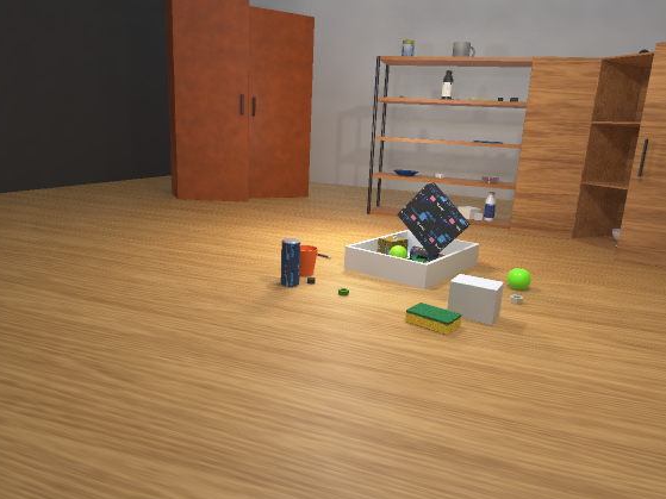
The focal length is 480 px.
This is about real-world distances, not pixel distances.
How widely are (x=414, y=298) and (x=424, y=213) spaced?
38.7cm

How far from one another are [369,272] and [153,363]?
77.3 cm

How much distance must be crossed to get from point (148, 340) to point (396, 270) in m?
0.74

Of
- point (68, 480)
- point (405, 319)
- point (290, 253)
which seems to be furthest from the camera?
point (290, 253)

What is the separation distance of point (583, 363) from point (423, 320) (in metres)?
0.34

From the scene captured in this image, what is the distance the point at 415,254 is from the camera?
168.2 cm

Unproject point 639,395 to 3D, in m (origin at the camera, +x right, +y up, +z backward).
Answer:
(0.560, -0.268, -0.852)

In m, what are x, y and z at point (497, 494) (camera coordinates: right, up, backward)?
(0.211, -0.314, -0.603)

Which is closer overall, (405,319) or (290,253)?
(405,319)

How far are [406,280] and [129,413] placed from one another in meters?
0.88

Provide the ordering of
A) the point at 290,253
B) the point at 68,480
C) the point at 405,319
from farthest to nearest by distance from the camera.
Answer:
the point at 290,253, the point at 405,319, the point at 68,480

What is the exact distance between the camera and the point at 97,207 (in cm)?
242.2

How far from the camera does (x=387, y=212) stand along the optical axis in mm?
2610

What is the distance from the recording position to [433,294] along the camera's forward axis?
4.439 feet

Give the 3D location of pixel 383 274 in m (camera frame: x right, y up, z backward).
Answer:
(0.157, -0.079, -1.482)

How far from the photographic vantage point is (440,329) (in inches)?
42.88

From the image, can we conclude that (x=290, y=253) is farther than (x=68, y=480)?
Yes

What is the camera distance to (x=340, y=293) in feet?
4.30

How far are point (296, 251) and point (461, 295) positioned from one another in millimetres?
466

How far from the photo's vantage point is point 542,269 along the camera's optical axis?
1669 mm

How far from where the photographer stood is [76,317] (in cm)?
109.6

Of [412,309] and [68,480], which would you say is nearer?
[68,480]

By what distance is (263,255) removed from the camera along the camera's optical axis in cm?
168.5
